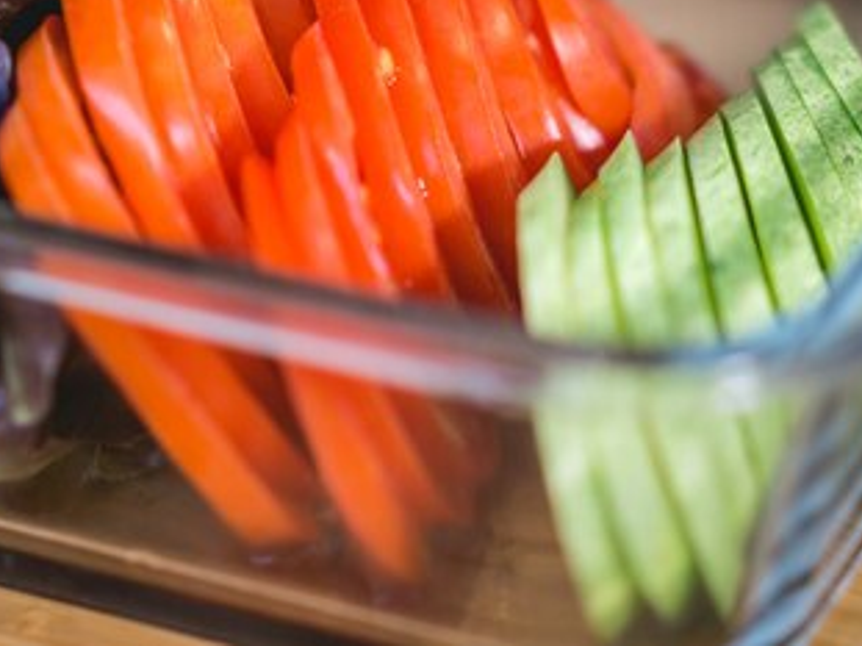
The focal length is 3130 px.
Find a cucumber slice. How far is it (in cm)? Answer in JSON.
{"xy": [569, 425], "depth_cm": 27.9}
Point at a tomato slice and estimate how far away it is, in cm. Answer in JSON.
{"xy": [372, 264], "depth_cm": 30.7}
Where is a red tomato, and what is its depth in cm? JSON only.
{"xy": [178, 386], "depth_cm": 29.9}
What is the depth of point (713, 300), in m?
0.299
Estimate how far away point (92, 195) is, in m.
0.308
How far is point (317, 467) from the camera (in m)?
0.301
